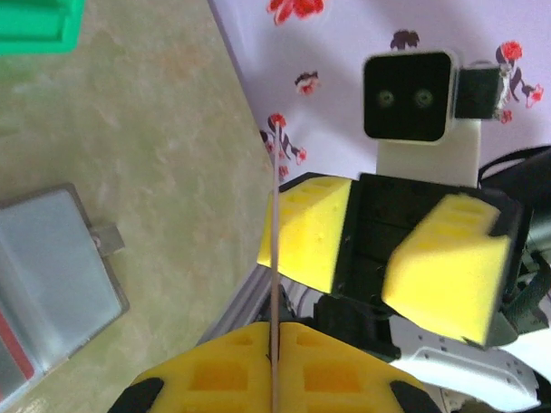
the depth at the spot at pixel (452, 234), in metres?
0.114 m

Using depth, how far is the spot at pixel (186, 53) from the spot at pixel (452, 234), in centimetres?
43.8 cm

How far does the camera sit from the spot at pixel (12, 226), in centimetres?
20.0 cm

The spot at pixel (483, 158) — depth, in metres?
0.587 m

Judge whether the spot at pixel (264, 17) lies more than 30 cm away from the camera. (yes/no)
yes

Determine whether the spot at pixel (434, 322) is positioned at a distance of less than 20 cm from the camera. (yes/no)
yes

